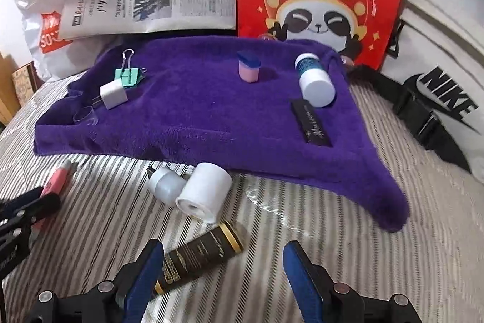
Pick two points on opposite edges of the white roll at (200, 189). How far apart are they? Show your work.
Actual size ~ 2.8 cm
Edge pixels: (186, 184), (225, 199)
Size in pixels = sqrt((225 - 186)**2 + (199 - 184)**2) = 42 px
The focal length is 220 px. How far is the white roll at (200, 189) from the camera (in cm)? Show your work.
Distance = focal length * actual size / size in pixels = 220 * 2.8 / 42 = 14.7 cm
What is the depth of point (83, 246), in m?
0.144
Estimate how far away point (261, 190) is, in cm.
16.5
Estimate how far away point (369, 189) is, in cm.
13.9
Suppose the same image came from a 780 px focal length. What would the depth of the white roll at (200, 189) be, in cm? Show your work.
Distance = focal length * actual size / size in pixels = 780 * 2.8 / 42 = 52.0 cm
